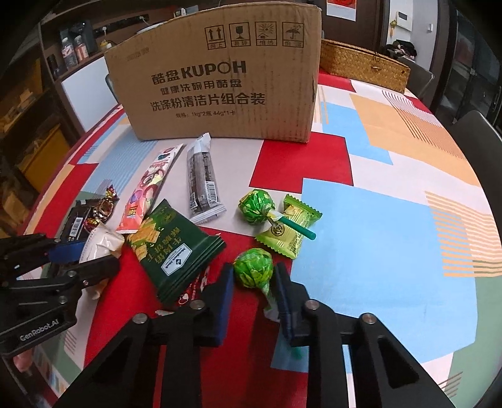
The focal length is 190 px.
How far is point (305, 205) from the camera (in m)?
0.140
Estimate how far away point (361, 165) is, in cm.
18.0
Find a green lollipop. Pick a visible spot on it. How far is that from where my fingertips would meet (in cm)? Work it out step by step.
Where the fingertips would meet: pixel (255, 269), depth ≈ 12.9 cm
Green lollipop: pixel (253, 266), depth ≈ 10.9 cm
Forward = object depth - fingertip depth = 10.9 - 12.9 = -2.0 cm
Right of the fingertips ≈ -0.1 cm
Down from the fingertips ≈ -0.7 cm
Distance = sqrt(forward^2 + right^2 + down^2) = sqrt((-2.0)^2 + (-0.1)^2 + (-0.7)^2) = 2.1 cm
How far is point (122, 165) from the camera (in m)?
0.211
